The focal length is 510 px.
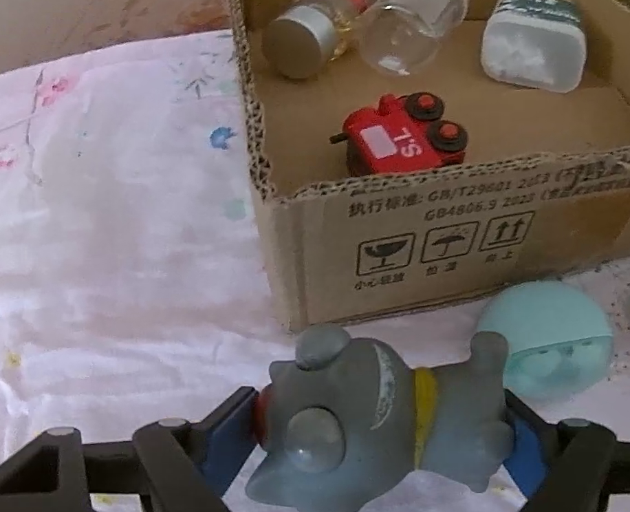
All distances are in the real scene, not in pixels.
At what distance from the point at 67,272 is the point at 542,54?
0.939 feet

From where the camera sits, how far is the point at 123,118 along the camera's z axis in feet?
0.953

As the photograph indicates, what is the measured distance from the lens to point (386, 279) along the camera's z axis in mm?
185

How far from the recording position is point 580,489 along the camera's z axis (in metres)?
0.066

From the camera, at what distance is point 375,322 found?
0.206 metres

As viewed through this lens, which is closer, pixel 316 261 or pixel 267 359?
pixel 316 261

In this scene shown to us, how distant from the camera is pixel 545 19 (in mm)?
269

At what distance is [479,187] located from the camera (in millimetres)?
156

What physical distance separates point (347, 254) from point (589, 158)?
0.302ft

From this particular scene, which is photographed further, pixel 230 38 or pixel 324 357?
pixel 230 38

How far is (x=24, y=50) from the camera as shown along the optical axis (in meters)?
0.372

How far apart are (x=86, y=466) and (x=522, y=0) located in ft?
1.144

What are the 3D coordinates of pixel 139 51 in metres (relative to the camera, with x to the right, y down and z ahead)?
(-0.130, -0.148, 0.338)

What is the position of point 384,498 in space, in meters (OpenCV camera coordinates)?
(0.022, 0.084, 0.162)

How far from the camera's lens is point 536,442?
3.94 inches

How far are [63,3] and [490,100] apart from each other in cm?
42.5

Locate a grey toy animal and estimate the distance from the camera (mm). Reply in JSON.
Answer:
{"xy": [375, 418], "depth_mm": 117}

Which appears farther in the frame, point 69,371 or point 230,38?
point 230,38
